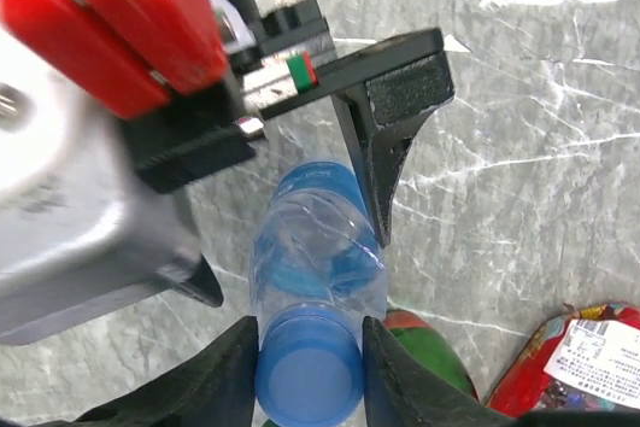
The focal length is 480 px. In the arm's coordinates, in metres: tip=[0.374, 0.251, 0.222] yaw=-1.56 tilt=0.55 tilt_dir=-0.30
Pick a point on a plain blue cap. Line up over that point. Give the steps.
Plain blue cap: pixel (307, 374)
Where the gripper would land: (309, 328)
Error right in the picture ~ -0.003 m
Error up in the picture ~ -0.004 m
Picture right, in the arm's axes = (cos(yaw), sin(yaw)) = (cos(-1.56), sin(-1.56)) = (0.011, -1.000)
Picture up, in the arm's axes = (-sin(yaw), cos(yaw)) = (1.000, 0.011)
Move = error right * picture right + error up * picture up = -0.003 * (0.011, -1.000) + (-0.004) * (1.000, 0.011) = (-0.004, 0.003) m
New position = tip + move = (0.374, 0.251) + (-0.004, 0.003) = (0.370, 0.254) m
Length of the move = sqrt((-0.004)**2 + 0.003**2) = 0.005 m
Lined up before the move (within 0.02 m)? 0.005 < 0.02, so yes
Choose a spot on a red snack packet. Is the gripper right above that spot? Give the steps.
Red snack packet: pixel (594, 358)
Where the gripper would land: (309, 328)
Error right in the picture ~ 0.242 m
Error up in the picture ~ -0.123 m
Picture right, in the arm's axes = (cos(yaw), sin(yaw)) = (cos(-1.56), sin(-1.56)) = (0.011, -1.000)
Picture up, in the arm's axes = (-sin(yaw), cos(yaw)) = (1.000, 0.011)
Move = error right * picture right + error up * picture up = 0.242 * (0.011, -1.000) + (-0.123) * (1.000, 0.011) = (-0.120, -0.243) m
New position = tip + move = (0.374, 0.251) + (-0.120, -0.243) = (0.254, 0.008) m
Length of the move = sqrt((-0.120)**2 + (-0.243)**2) = 0.271 m
Lined up (within 0.02 m)? 0.271 >= 0.02, so no
